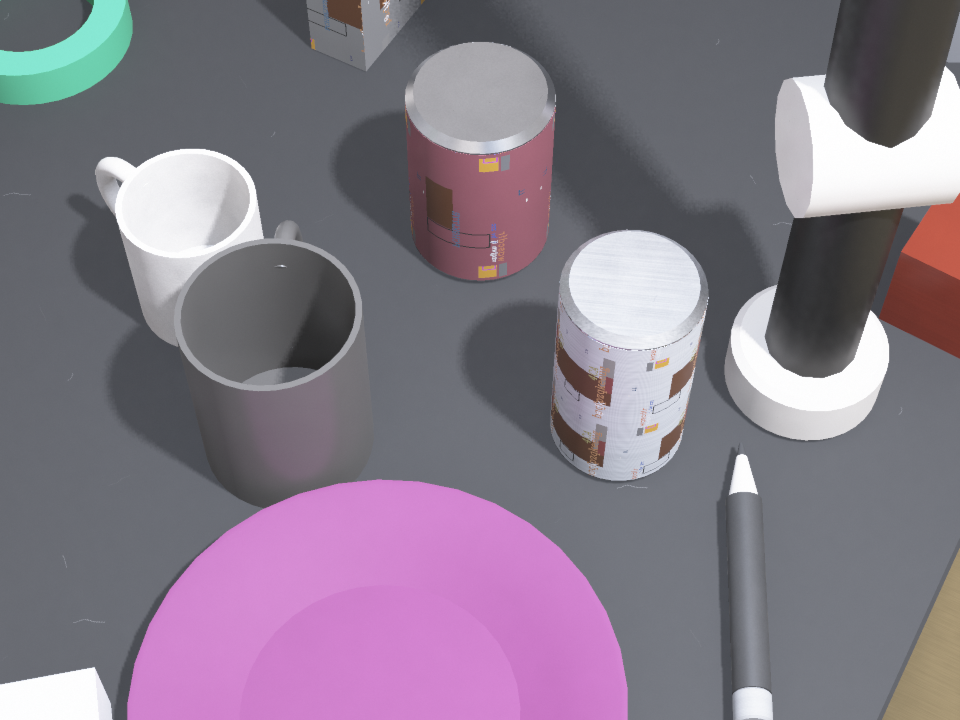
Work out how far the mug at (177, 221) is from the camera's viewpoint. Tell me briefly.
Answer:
89.2 centimetres, roughly.
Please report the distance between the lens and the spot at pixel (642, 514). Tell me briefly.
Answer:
82.8 centimetres from the camera.
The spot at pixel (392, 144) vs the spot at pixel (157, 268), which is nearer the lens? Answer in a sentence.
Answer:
The spot at pixel (157, 268) is in front.
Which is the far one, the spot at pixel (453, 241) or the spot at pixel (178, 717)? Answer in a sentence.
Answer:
The spot at pixel (453, 241) sits farther back.
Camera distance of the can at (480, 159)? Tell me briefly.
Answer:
82.0 centimetres, roughly.
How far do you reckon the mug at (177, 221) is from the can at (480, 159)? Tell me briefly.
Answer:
Looks like 17.5 centimetres.
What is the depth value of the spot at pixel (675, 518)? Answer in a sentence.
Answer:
It's about 82.7 centimetres away.
